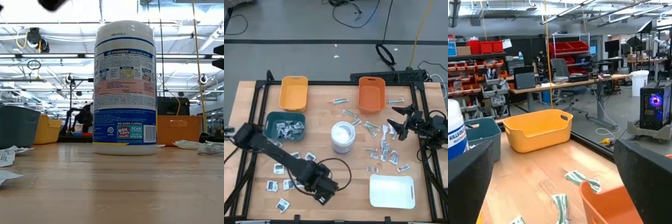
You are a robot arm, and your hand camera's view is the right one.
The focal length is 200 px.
Q: How far must I push the gripper forward so the fingertips line up with the bins @ x=605, y=204?
A: around 5.5 inches
Q: Do we move right or left to line up with the bins @ x=605, y=204?
A: right
Q: in the cam frame, jaws up or down toward the bins @ x=605, y=204
A: down
